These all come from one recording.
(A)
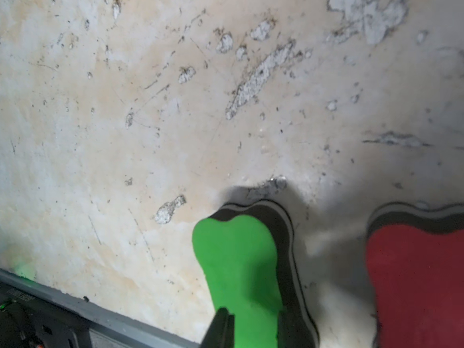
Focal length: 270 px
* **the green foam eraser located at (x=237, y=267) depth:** 10.1 centimeters.
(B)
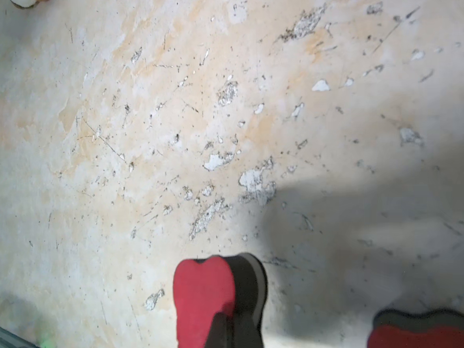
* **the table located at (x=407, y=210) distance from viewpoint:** 11.3 centimeters.
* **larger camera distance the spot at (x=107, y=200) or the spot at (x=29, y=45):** The spot at (x=29, y=45).
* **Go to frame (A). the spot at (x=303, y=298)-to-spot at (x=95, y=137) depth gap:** 5.2 centimeters.
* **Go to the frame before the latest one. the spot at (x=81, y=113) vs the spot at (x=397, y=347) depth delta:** 9.1 centimeters.
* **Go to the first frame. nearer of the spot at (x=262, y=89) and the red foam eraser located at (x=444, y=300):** The red foam eraser located at (x=444, y=300).
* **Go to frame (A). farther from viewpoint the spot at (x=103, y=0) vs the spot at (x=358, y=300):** The spot at (x=103, y=0).
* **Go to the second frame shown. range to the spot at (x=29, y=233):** 33.6 centimeters.
